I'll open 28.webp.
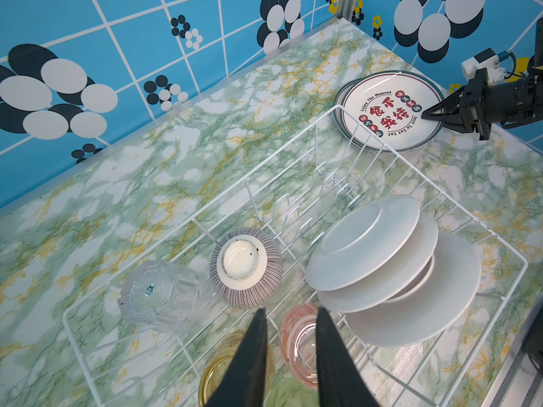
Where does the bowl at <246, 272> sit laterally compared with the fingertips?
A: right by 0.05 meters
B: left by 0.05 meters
B
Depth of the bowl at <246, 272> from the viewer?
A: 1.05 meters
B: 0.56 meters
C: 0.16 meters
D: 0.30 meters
D
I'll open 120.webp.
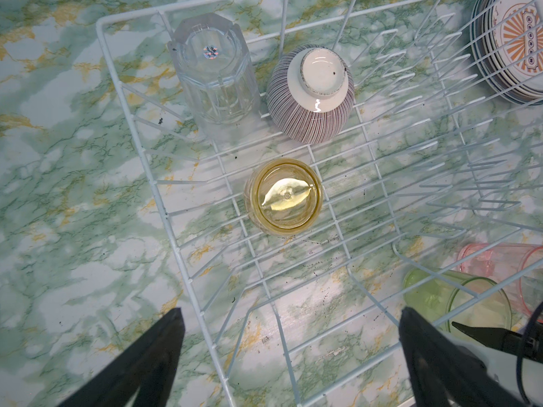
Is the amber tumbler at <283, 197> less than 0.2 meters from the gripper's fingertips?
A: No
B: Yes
B
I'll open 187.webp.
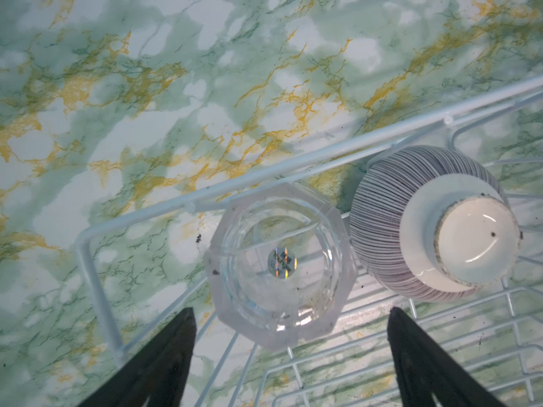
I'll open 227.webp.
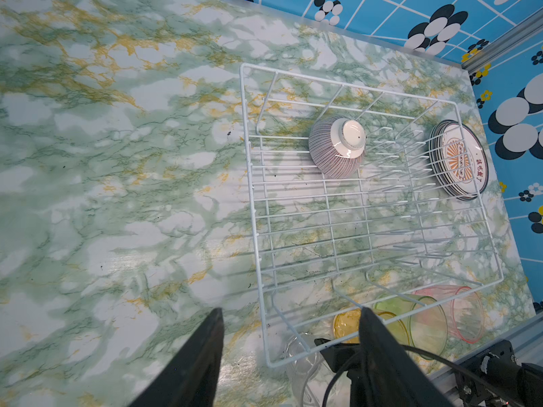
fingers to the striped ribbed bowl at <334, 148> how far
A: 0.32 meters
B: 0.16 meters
A
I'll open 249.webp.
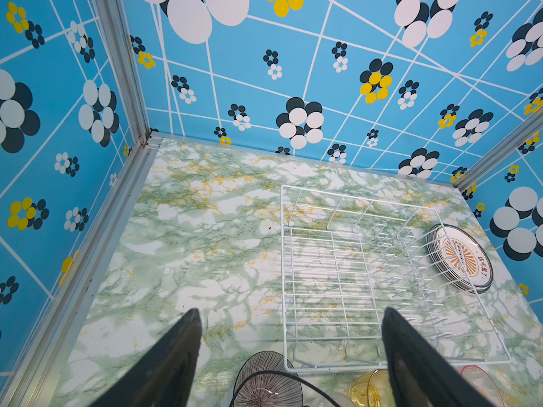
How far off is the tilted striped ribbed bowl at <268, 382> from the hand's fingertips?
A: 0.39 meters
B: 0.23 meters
A
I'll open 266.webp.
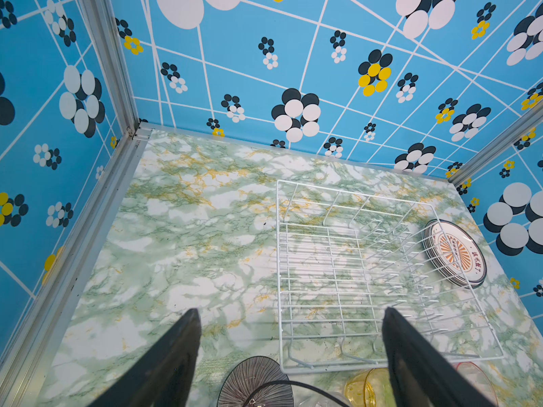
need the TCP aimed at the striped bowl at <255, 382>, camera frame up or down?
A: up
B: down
B
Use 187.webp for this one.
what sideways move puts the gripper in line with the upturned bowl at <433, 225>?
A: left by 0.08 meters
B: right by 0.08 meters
B
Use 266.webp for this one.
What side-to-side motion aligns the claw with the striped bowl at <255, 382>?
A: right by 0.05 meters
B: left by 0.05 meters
B
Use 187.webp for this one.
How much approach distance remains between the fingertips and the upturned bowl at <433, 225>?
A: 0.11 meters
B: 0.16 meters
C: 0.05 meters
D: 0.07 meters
C
